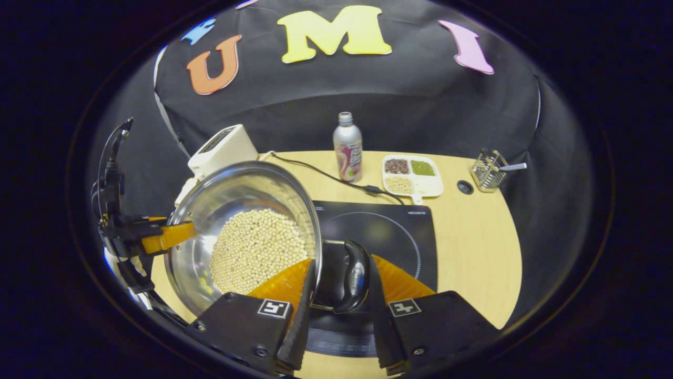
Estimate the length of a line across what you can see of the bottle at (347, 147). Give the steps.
Actual size ≈ 6.2 cm
Edges: (334, 147), (362, 147)
Apparent size = 362 - 334 = 28 px
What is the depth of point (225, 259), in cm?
19.4
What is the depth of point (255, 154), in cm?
56.9
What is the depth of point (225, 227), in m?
0.225
